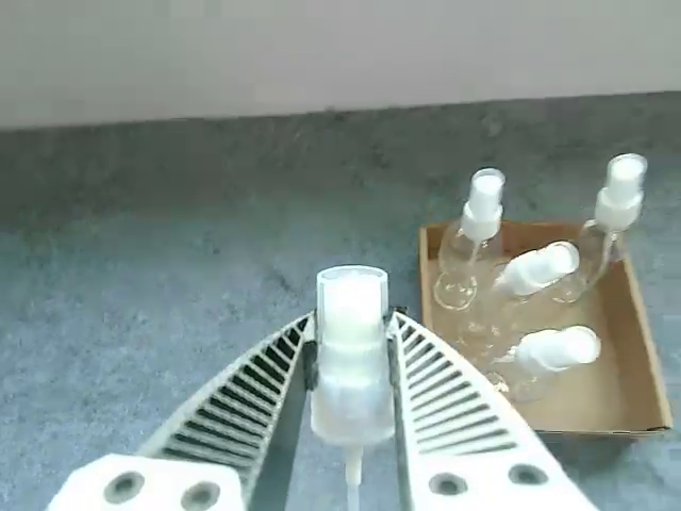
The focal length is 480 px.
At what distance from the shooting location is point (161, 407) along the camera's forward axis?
37.1cm

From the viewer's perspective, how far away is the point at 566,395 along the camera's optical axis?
1.161 ft

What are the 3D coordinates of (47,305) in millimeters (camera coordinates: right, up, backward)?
(-253, -43, -417)

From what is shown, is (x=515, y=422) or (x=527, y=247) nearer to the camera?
(x=515, y=422)

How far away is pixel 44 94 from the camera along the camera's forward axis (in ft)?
1.551

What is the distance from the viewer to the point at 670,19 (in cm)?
40.4

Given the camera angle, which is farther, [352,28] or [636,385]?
[352,28]

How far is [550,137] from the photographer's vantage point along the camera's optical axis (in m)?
0.458

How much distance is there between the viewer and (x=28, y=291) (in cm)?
42.5

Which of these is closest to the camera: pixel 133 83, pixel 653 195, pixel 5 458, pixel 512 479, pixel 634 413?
pixel 512 479

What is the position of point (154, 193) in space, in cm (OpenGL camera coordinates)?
(-17.8, 5.9, -46.2)

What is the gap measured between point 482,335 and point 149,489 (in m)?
0.336

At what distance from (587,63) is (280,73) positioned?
0.285 meters

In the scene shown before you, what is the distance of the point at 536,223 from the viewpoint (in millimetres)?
374

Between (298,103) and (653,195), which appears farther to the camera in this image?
(298,103)

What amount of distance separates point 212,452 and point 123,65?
1.478 feet

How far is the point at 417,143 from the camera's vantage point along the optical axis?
46.7cm

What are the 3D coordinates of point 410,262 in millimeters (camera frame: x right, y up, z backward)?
(60, -6, -412)

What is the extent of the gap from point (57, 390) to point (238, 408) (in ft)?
1.178

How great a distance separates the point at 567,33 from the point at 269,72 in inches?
10.48

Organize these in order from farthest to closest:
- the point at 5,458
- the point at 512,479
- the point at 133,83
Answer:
the point at 133,83
the point at 5,458
the point at 512,479

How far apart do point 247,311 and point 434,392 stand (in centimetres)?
31.8

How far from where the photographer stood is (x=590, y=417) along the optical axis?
34.5 cm
